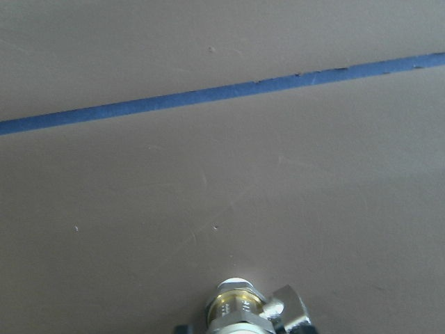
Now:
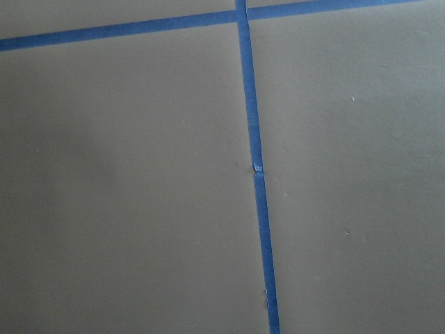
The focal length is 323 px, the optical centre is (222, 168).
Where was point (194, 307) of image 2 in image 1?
out of view
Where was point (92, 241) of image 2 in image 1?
out of view
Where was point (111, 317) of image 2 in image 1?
out of view
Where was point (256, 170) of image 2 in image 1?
out of view
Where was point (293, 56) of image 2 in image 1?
[5, 180]
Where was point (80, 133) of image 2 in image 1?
out of view
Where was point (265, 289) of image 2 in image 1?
out of view
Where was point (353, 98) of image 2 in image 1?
[80, 226]
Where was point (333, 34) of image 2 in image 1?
[50, 153]
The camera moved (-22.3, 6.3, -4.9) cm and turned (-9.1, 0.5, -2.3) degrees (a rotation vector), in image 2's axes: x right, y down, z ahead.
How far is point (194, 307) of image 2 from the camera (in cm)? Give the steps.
Same point in image 1: out of view, so can't triangulate
Depth by eye ≈ 31.3 cm
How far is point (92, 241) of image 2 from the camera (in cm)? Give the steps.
Same point in image 1: out of view, so can't triangulate
Depth by eye ≈ 30.4 cm
